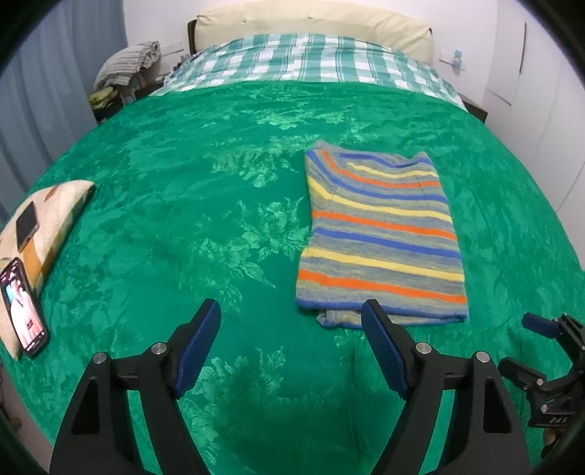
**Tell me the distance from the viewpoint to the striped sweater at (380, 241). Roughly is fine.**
around 240 mm

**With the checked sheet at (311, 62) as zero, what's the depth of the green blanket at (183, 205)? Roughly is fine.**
around -570 mm

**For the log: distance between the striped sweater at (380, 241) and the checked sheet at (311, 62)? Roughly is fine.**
around 1078 mm

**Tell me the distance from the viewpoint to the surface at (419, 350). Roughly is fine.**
around 69 mm

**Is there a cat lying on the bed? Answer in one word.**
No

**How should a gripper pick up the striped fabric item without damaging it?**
Pinch it gently and lift slowly.

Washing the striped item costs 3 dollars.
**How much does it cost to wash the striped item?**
Washing it costs 3 dollars.

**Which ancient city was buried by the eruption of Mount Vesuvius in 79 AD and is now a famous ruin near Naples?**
Pompeii

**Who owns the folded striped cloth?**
Can't tell from the photo.

